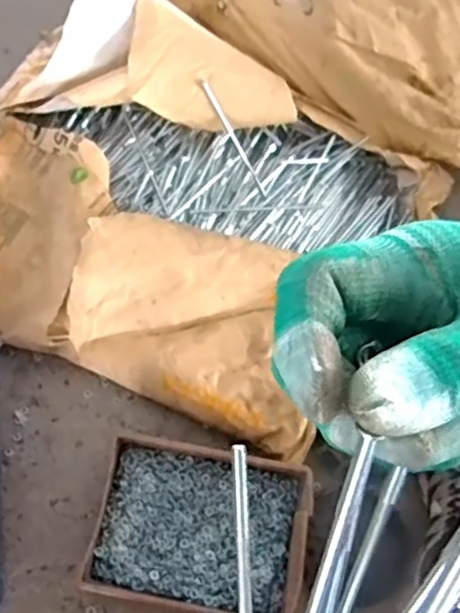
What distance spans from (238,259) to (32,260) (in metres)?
0.269

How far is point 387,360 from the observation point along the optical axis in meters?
0.191

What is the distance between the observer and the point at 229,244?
2.608 ft

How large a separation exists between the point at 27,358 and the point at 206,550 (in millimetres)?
340

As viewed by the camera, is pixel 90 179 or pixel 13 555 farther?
pixel 90 179

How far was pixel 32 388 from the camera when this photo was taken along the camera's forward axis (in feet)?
2.667

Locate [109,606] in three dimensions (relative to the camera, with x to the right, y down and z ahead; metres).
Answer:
(-0.140, 0.349, 0.715)

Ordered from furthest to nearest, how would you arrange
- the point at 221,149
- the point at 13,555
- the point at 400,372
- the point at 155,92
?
the point at 221,149
the point at 155,92
the point at 13,555
the point at 400,372

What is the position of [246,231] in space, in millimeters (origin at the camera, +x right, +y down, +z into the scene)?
(22, -102, 880)

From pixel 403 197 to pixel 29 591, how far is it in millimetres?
704

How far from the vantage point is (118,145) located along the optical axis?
2.898 feet

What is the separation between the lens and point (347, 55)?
32.93 inches

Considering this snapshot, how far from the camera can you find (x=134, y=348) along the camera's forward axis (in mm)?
791

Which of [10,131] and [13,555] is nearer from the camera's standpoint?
[13,555]

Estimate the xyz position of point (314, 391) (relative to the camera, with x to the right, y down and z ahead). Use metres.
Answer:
(0.025, 0.025, 0.188)

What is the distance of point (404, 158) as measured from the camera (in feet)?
2.943

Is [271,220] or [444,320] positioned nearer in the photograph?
[444,320]

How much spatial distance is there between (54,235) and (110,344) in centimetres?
16.0

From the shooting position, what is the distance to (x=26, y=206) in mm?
840

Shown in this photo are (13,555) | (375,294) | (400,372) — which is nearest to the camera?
(400,372)

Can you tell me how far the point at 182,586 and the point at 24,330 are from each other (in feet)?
1.202

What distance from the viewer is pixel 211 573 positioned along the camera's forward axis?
0.708 metres

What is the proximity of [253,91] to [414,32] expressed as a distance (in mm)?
214
